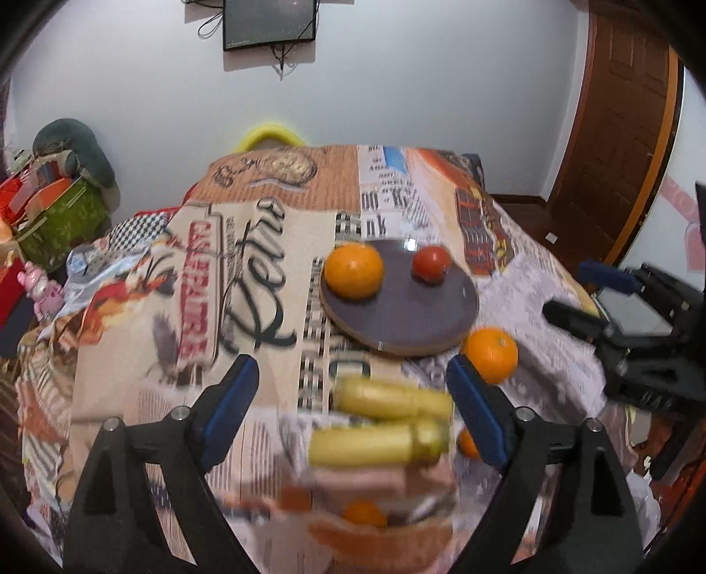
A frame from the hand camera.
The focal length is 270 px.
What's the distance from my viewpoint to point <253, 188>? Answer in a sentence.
Relative to the camera, point <253, 188> sits at a depth of 0.450 metres.

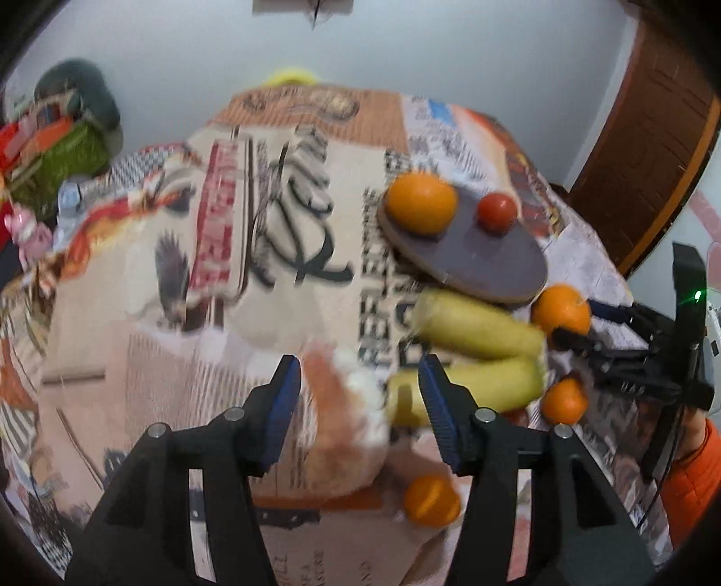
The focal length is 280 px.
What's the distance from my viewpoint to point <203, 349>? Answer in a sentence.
Relative to the camera, point <203, 349> sits at a depth of 0.151 metres.

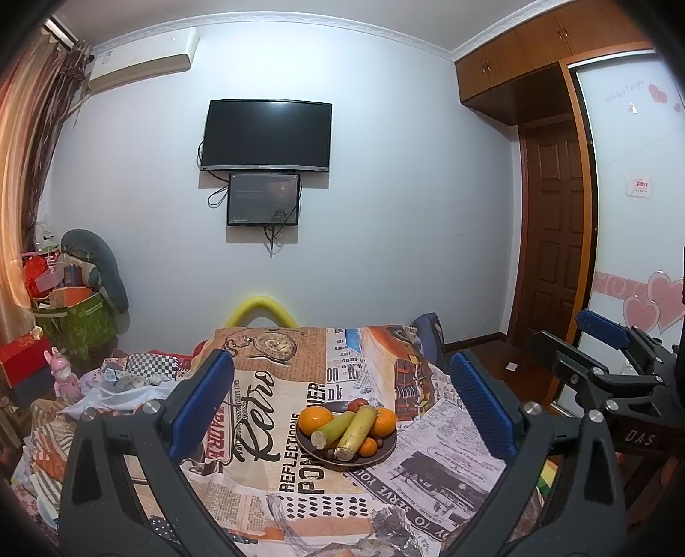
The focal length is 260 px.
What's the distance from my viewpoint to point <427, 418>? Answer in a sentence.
Relative to the camera, point <427, 418> sits at a depth of 0.488 metres.

